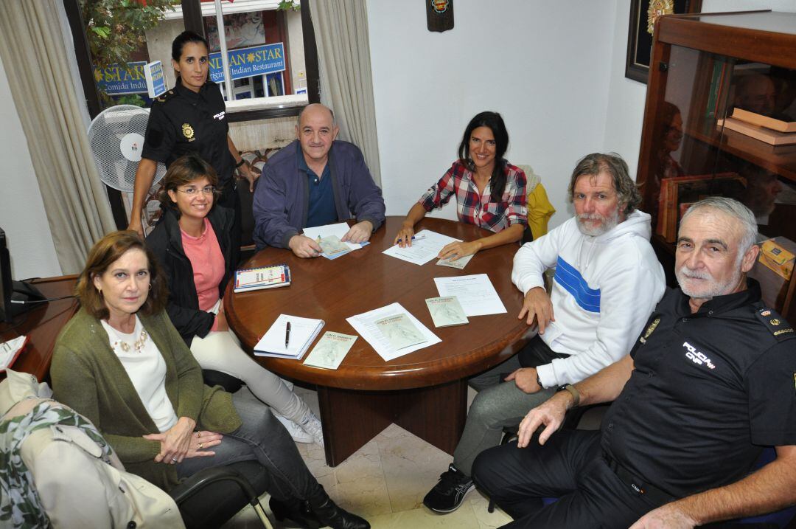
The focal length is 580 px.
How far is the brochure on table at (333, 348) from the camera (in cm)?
201.2
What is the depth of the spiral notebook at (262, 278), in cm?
250.8
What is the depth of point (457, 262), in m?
2.611
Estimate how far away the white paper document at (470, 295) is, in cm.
235.2
